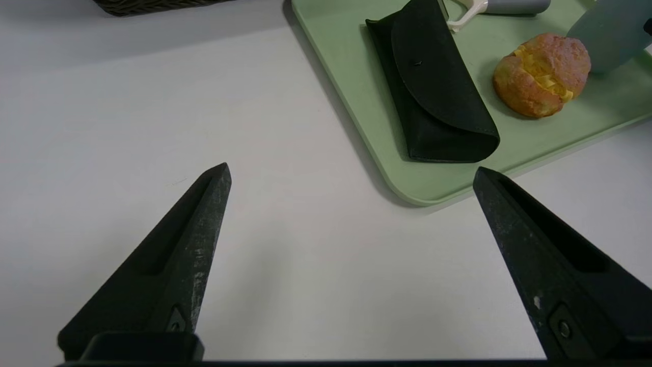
[request] Are the camera and the spot at (260, 289) less than 4 inches apart?
[reply] no
[request] what is distance of the spot at (75, 265) to the camera
Give it in inches. Roughly is fine. Say it as you would aloud.
[reply] eight inches
[request] depth from camera for the spot at (34, 47)
Give it in inches. Roughly is fine. Say it as you would aloud.
[reply] eleven inches
[request] Now determine: the spot at (627, 109) or the spot at (109, 136), which is farther from the camera?
[reply] the spot at (627, 109)
[request] What's the camera depth reading for the spot at (214, 92) (inches)? Roughly is fine. Say it as you would aloud.
[reply] eleven inches
[request] Tell me the distance between the camera and the spot at (129, 183). Give it in inches. Roughly is fine. Say it as you would aloud.
[reply] nine inches
